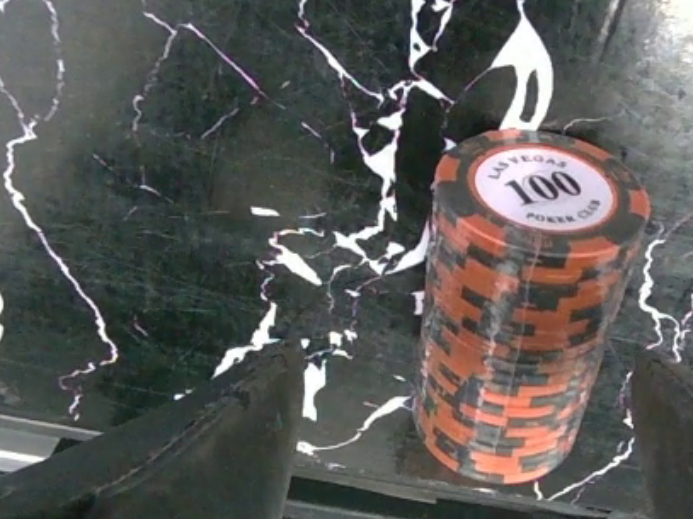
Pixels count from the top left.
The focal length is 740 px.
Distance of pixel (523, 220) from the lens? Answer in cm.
The depth is 12.4 centimeters.

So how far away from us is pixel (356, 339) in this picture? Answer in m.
0.193 meters from the camera.

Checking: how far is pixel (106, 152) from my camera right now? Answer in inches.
Somewhere near 6.6 inches.

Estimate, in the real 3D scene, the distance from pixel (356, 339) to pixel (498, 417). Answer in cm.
My estimate is 5.6 centimeters.

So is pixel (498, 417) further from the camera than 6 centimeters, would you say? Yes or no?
yes

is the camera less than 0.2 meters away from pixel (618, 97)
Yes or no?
yes

